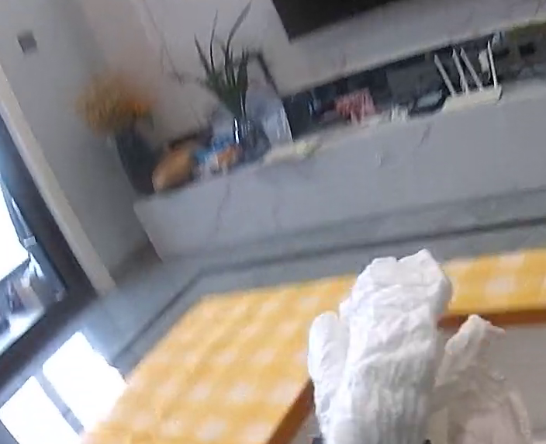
<question>Depth estimate for the spot at pixel (70, 259), please.
1. 1.89 m
2. 1.21 m
3. 4.62 m
4. 2.96 m</question>
<answer>4. 2.96 m</answer>
<question>Depth estimate for the spot at pixel (84, 15), please.
1. 11.18 m
2. 2.80 m
3. 4.45 m
4. 7.05 m</question>
<answer>2. 2.80 m</answer>
<question>Depth estimate for the spot at pixel (154, 122), please.
1. 2.88 m
2. 1.44 m
3. 1.02 m
4. 2.04 m</question>
<answer>1. 2.88 m</answer>
<question>Depth estimate for the spot at pixel (200, 187), please.
1. 2.55 m
2. 1.58 m</question>
<answer>1. 2.55 m</answer>
<question>Depth estimate for the spot at pixel (62, 78), please.
1. 2.81 m
2. 5.31 m
3. 1.48 m</question>
<answer>1. 2.81 m</answer>
<question>Depth estimate for the spot at pixel (171, 98), please.
1. 2.75 m
2. 1.29 m</question>
<answer>1. 2.75 m</answer>
<question>What is the true 3D distance from the spot at pixel (154, 122) to the spot at pixel (84, 15)?
1. 2.79 m
2. 0.71 m
3. 0.36 m
4. 1.41 m</question>
<answer>2. 0.71 m</answer>
